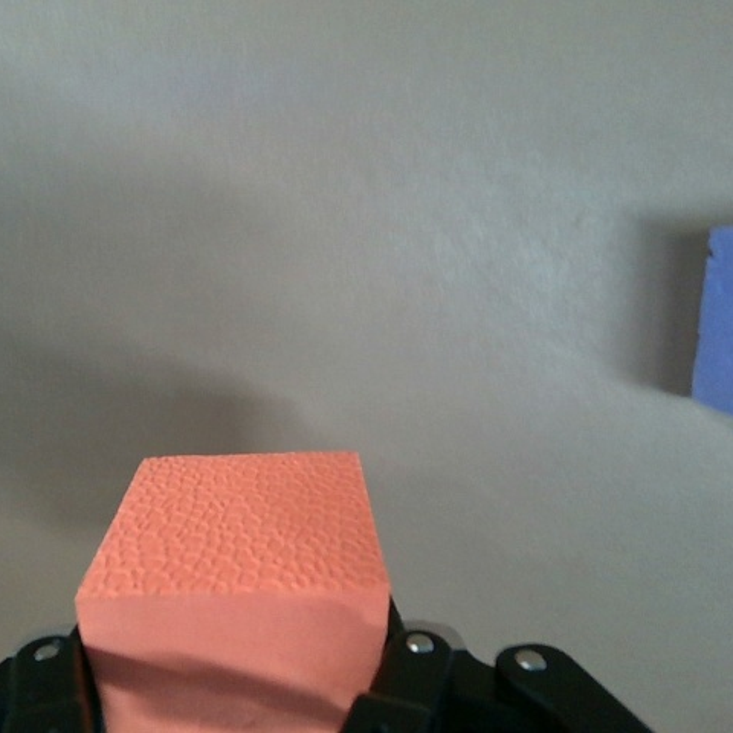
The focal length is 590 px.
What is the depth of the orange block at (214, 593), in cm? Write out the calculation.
Real size ≈ 5.7 cm
Edges: (78, 593), (388, 593)
Size in the image = 388 - 78 = 310 px
Distance from the camera = focal length * real size / size in the image = 590 * 5.7 / 310 = 10.8 cm
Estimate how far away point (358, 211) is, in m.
0.21
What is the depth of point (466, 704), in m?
0.10
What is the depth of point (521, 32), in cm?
19.2
